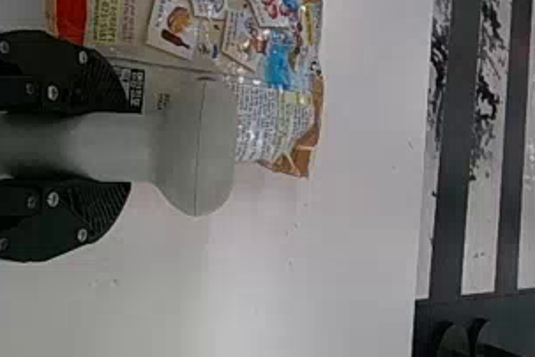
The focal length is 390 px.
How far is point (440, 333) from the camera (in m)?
1.915
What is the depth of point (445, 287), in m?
1.947
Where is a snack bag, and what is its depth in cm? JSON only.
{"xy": [149, 2], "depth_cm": 22.8}
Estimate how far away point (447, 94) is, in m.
1.988
